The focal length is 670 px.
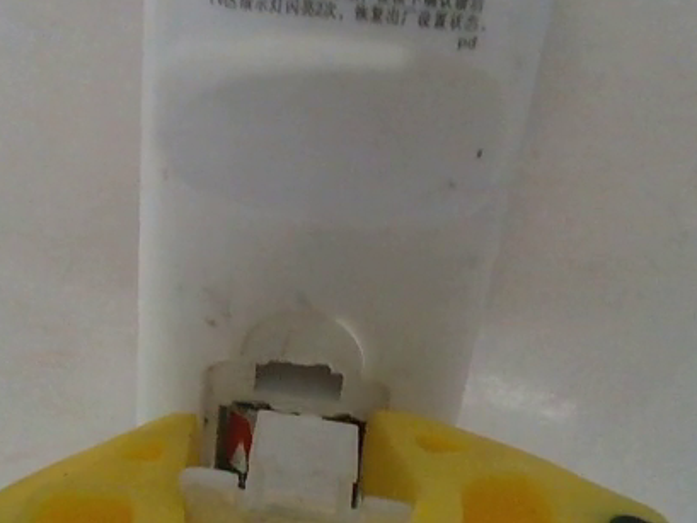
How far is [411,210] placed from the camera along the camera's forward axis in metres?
0.089

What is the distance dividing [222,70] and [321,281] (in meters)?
0.031

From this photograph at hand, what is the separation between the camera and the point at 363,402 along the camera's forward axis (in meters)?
0.101

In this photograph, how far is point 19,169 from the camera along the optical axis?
0.100 metres

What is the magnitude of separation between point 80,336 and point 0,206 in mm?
26

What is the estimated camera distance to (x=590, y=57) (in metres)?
0.094

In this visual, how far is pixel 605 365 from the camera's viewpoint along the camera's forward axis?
116 millimetres

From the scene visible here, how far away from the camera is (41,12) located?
0.293 feet

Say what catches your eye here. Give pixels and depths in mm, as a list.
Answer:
- remote control (350, 84): 80 mm

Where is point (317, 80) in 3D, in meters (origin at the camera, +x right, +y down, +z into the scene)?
(-0.004, -0.022, 0.079)

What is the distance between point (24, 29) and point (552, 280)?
0.089 m

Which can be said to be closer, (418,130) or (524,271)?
(418,130)

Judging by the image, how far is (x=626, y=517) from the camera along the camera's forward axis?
0.069 meters

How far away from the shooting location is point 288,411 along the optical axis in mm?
100

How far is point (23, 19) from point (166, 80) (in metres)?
0.029

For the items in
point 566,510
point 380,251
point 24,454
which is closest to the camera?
point 566,510

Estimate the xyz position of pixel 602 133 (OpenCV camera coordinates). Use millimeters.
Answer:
(36, -19, 99)

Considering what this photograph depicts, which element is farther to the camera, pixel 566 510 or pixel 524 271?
pixel 524 271
